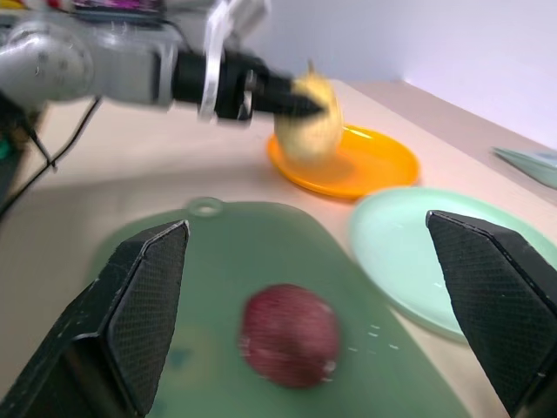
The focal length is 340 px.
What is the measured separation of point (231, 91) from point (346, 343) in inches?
8.68

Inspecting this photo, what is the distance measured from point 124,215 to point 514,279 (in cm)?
32.5

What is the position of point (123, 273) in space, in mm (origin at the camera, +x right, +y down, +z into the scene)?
(-29, 13, 67)

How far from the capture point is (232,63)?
0.288 m

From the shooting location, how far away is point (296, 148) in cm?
34.9

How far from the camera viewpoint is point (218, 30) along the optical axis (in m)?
0.297

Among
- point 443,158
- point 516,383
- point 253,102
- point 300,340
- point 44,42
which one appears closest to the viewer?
point 516,383

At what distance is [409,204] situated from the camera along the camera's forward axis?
1.230 feet

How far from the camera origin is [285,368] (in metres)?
0.191

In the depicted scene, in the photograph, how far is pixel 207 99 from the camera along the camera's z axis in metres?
0.291

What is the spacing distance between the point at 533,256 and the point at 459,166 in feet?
1.532

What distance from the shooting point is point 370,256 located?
0.304 m

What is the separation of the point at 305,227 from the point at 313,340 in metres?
0.154

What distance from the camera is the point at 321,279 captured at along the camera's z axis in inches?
10.98

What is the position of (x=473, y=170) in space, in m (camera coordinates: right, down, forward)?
(0.276, -0.053, 0.474)

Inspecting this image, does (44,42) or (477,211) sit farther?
(477,211)

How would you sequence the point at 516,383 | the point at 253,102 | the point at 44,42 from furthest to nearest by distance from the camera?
the point at 253,102
the point at 44,42
the point at 516,383

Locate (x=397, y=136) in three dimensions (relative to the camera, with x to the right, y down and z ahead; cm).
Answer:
(19.8, -11.6, 54.9)

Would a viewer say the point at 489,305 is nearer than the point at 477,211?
Yes

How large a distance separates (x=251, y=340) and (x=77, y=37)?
242mm

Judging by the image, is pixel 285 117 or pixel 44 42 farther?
pixel 285 117

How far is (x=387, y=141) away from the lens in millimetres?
483

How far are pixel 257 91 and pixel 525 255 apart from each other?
0.261 metres
